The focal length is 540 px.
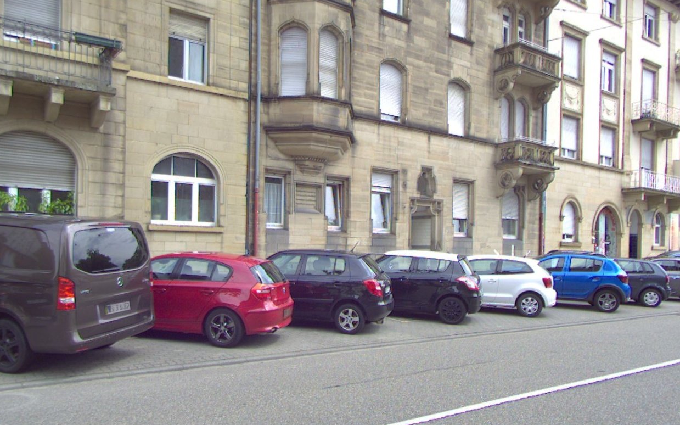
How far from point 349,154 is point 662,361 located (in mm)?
11548

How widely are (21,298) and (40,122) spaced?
7.06m

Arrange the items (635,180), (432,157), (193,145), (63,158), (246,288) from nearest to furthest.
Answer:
(246,288) → (63,158) → (193,145) → (432,157) → (635,180)

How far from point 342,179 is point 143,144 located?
6.79 m

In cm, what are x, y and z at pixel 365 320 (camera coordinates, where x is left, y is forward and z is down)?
(-51, 1104, 212)

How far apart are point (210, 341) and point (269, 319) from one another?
0.99 metres

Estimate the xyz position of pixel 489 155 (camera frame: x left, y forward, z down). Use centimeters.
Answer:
(-597, 2295, -217)

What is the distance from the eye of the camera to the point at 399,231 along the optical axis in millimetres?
19497

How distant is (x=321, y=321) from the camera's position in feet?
34.6

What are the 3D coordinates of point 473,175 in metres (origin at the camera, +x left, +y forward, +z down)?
(-5.19, 22.26, -1.36)

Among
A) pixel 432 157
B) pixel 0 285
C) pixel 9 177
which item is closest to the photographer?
pixel 0 285

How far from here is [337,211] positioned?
18.1 m

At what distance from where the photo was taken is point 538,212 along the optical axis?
2500cm

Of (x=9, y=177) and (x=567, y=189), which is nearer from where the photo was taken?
(x=9, y=177)

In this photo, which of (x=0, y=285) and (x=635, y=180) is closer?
(x=0, y=285)

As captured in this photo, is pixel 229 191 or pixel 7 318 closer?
pixel 7 318

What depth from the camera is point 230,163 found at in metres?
15.2

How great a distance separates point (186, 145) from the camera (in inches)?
565

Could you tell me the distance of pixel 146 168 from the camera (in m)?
13.6

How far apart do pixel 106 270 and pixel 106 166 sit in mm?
6744

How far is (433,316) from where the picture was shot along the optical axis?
486 inches

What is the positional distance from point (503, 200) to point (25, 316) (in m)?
20.9

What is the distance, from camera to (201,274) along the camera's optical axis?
27.6ft
